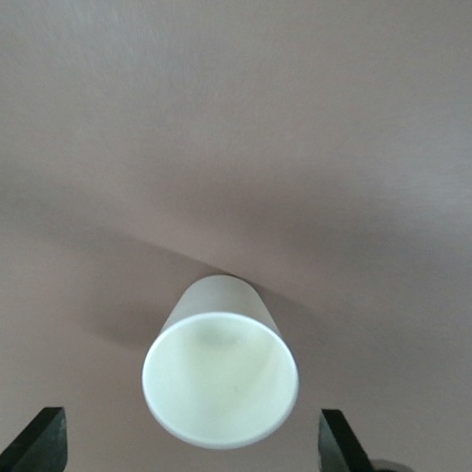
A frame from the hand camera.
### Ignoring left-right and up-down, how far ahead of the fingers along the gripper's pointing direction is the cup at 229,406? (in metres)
0.066 m

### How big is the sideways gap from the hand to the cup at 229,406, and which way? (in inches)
0.6 in right

